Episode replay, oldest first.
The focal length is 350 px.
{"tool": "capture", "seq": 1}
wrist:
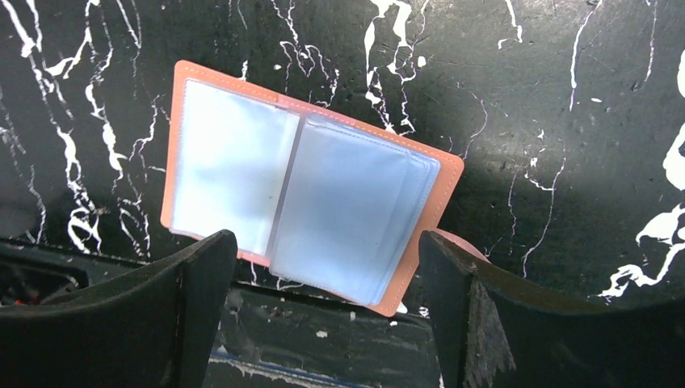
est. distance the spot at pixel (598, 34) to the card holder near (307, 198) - 0.15 m
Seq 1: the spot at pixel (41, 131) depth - 0.22 m
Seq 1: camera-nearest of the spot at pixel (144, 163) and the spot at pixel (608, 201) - the spot at pixel (608, 201)
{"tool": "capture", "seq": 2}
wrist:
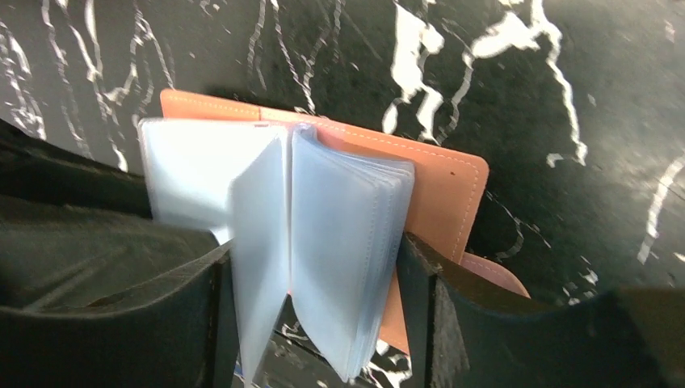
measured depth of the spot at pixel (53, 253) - 0.12 m
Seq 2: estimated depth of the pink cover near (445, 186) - 0.12 m
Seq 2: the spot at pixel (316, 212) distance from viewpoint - 0.13 m
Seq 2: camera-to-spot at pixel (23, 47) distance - 0.25 m
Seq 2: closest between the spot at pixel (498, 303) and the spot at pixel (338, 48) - the spot at pixel (498, 303)
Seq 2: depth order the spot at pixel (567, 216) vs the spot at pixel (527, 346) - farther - the spot at pixel (567, 216)
